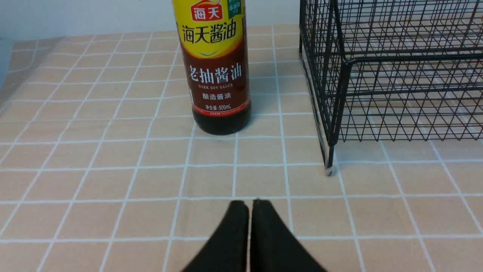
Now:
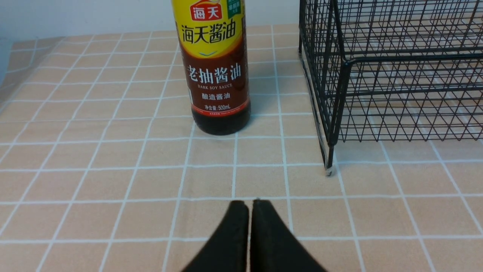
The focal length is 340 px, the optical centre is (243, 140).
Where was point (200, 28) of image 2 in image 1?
[200, 28]
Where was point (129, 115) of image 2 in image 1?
[129, 114]
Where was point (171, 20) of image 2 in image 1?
[171, 21]
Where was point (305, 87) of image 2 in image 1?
[305, 87]
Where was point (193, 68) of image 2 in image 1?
[194, 68]
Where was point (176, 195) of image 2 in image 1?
[176, 194]
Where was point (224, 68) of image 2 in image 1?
[224, 68]
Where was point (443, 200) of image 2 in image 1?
[443, 199]
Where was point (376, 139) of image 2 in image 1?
[376, 138]
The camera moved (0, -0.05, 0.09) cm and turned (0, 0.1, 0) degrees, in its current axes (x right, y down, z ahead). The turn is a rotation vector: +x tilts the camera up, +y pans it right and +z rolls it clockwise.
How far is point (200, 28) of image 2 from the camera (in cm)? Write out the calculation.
Same point in image 1: (200, 28)
Lens distortion: small
Corrected for the turn = (200, 28) rotated by (0, -0.1, 0) degrees = (199, 28)
Shift in x = 199 - 200 = -1 px, too small to triangulate
Estimated depth: about 28.6 cm
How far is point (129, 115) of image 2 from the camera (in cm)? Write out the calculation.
Same point in image 1: (129, 114)
Lens distortion: small
Corrected for the turn = (129, 114) rotated by (0, -0.1, 0) degrees = (128, 114)
Shift in x = 128 - 129 = -1 px, too small to triangulate
Estimated depth: about 40.2 cm
